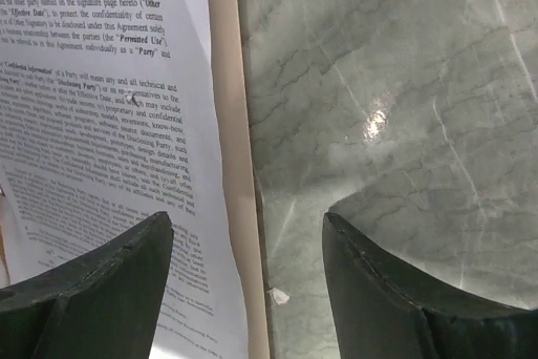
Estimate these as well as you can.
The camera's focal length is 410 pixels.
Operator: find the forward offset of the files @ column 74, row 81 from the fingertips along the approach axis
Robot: 6.9 centimetres
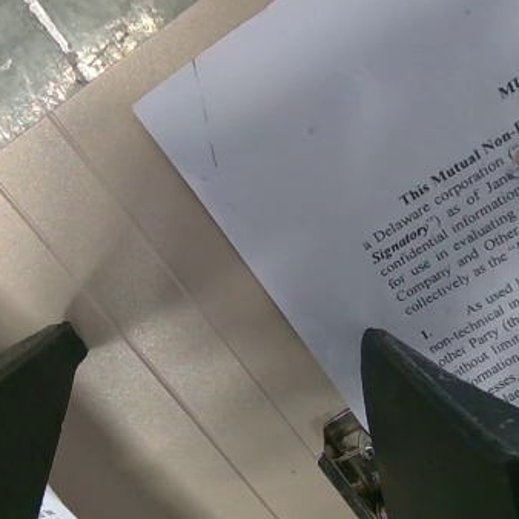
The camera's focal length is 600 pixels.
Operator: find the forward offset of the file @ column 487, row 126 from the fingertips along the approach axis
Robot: 2.7 centimetres
